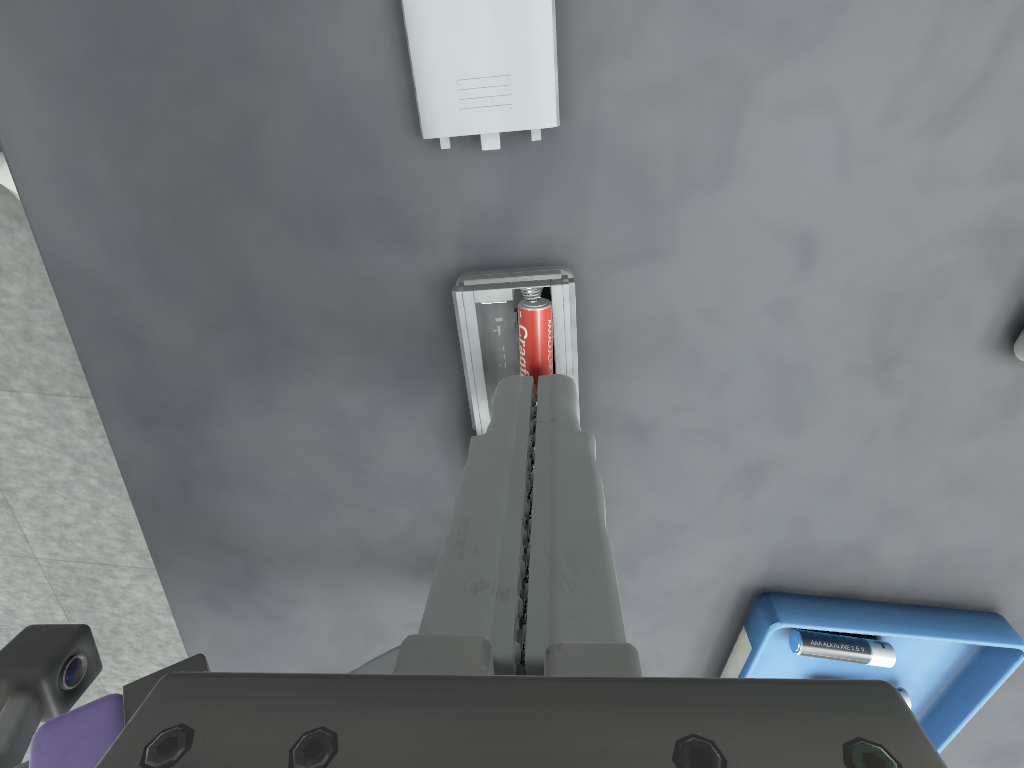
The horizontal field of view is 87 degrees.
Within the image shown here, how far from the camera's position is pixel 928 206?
156 millimetres

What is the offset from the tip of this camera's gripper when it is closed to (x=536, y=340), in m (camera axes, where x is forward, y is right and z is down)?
(-0.003, 0.000, -0.018)

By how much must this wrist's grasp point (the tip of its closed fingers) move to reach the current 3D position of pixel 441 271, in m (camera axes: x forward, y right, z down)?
(0.005, -0.030, -0.041)

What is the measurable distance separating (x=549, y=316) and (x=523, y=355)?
0.01 m

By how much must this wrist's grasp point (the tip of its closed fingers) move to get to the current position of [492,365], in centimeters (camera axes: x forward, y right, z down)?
(1.6, -1.4, -1.1)

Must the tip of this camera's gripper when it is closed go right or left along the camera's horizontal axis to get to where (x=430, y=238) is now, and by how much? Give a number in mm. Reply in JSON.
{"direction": "left", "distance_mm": 33}

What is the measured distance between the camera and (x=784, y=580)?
0.23m

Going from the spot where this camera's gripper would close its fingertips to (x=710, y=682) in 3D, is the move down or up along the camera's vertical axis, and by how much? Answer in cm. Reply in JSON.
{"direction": "down", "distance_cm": 2.7}

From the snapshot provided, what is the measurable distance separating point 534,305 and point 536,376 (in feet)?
0.08

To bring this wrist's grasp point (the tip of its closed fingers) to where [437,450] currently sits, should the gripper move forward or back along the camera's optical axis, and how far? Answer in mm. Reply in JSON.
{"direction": "forward", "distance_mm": 41}

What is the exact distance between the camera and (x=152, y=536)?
0.24m

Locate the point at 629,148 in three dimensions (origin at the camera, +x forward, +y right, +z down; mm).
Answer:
(152, 33, -67)

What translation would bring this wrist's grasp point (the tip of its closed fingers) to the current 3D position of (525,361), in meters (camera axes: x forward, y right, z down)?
(0.002, -0.004, -0.012)

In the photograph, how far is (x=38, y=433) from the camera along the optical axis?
1.14 m

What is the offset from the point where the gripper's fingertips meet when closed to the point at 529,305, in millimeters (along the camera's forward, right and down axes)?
(-6, -3, -28)

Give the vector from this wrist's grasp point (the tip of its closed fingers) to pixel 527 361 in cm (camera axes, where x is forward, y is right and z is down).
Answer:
(0.1, -0.3, -1.2)

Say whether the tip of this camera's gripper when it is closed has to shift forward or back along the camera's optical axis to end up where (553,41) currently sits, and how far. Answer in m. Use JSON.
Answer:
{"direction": "back", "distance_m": 0.034}

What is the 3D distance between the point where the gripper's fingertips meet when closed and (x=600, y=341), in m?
0.03

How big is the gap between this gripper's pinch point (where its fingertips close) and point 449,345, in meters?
0.04
